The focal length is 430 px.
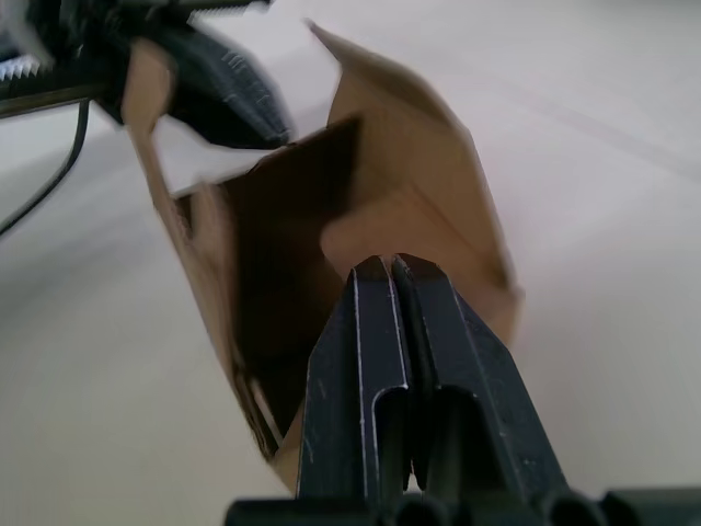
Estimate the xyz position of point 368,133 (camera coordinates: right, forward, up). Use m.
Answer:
(0.006, 0.126, 0.036)

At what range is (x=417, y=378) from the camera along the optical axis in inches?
2.51

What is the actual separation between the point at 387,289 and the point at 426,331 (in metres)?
0.013

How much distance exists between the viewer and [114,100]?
0.504ft

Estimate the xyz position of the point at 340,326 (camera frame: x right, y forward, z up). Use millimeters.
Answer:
(-1, 69, -11)

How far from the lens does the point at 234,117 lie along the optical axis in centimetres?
13.4

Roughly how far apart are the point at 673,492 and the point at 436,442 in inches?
1.09

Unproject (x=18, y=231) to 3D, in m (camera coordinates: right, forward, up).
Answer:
(-0.185, 0.239, 0.015)

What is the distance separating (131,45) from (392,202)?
10.1cm

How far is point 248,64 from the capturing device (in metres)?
0.144

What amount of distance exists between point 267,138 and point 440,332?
90 millimetres

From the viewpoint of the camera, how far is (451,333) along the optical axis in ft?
0.215

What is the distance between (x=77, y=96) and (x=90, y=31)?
0.074 ft

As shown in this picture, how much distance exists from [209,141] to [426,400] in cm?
12.0

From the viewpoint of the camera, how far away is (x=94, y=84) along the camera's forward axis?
0.146m

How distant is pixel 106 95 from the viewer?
15.2 cm

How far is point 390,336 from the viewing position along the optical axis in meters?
0.066

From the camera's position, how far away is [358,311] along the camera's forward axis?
2.76 inches
